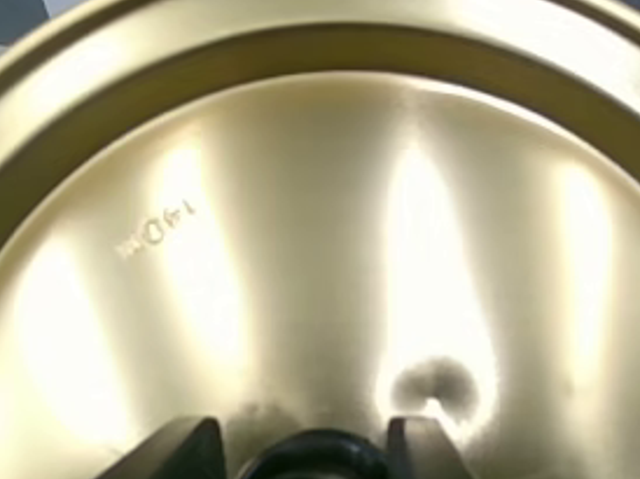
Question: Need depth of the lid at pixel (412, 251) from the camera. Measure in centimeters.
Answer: 15.3 centimeters

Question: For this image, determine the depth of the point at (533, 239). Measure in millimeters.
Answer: 151 millimeters

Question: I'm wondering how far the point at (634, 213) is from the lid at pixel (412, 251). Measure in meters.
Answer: 0.038 meters

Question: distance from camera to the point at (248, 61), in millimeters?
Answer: 159 millimeters

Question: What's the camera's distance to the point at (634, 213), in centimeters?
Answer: 14.9 centimeters

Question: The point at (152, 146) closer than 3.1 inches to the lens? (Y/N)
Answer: N

